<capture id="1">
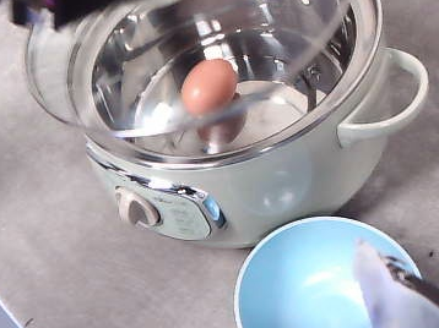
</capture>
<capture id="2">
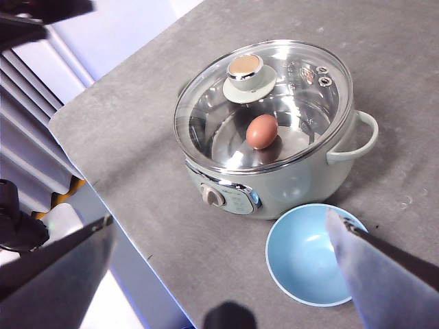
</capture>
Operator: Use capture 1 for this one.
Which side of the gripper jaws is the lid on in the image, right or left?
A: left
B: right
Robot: A
